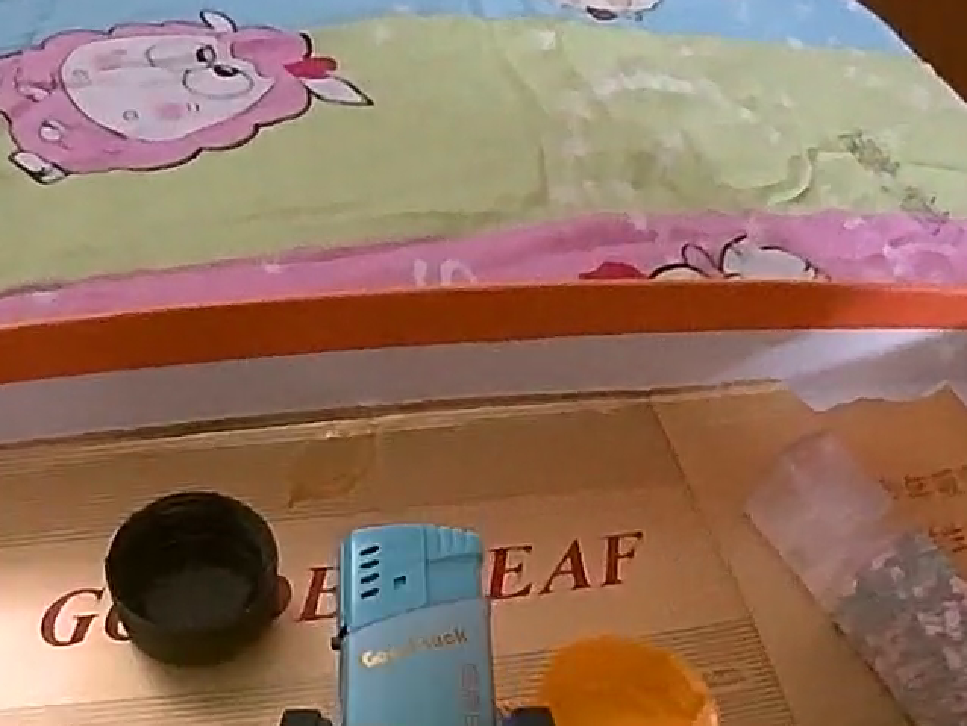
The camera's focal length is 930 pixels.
### Can you estimate how wide the black cap at (190,570) actually is?
A: 30 millimeters
B: 53 millimeters
A

